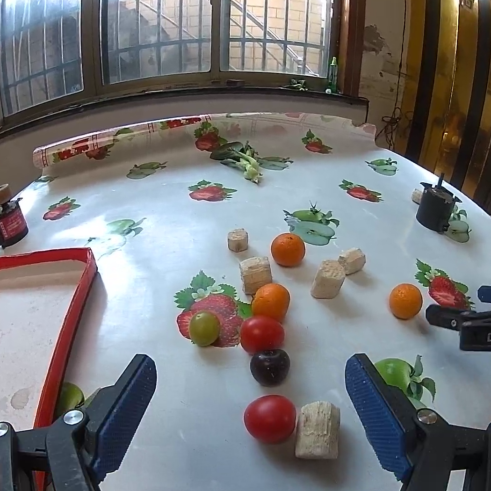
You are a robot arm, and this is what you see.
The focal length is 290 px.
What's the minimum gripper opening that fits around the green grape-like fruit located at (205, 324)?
2.4 cm.
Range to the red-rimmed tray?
26.1 cm.
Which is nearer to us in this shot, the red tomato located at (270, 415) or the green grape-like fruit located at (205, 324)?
The red tomato.
